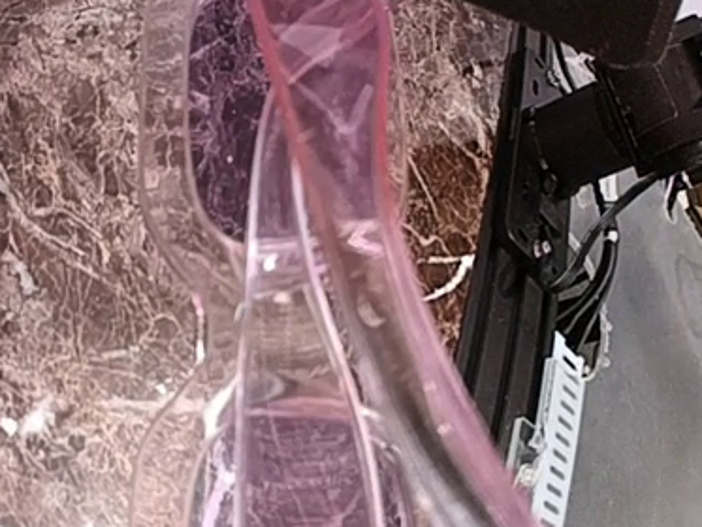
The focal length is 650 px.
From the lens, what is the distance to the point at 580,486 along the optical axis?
37.5cm

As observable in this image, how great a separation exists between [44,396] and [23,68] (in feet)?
0.38

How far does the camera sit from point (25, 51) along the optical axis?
0.21 metres

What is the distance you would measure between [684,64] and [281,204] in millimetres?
329

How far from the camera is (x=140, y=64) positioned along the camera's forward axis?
0.788ft

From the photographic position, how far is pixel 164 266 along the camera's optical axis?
225 millimetres

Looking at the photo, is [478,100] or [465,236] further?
[478,100]

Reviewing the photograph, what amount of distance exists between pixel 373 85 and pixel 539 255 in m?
0.31

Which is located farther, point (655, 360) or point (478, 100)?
point (655, 360)

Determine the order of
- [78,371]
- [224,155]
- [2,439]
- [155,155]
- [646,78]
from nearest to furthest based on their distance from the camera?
[2,439], [78,371], [155,155], [224,155], [646,78]

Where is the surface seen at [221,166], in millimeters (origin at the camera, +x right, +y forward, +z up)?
(-52, 255, 39)

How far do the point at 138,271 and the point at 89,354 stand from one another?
0.116ft

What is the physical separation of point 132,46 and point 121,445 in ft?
0.51

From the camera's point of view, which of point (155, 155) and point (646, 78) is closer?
point (155, 155)

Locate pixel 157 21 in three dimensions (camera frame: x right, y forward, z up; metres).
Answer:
(-0.080, 0.252, 0.103)

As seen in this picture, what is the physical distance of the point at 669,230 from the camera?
2.058 feet

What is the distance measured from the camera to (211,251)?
0.24 m

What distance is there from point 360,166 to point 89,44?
178mm

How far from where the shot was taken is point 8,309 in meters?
0.18

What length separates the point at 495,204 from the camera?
0.39 meters

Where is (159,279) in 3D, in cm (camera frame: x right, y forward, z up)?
(-6.8, 22.2, -0.6)

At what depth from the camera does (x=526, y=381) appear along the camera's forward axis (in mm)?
363

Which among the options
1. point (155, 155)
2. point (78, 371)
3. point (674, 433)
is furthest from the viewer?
point (674, 433)
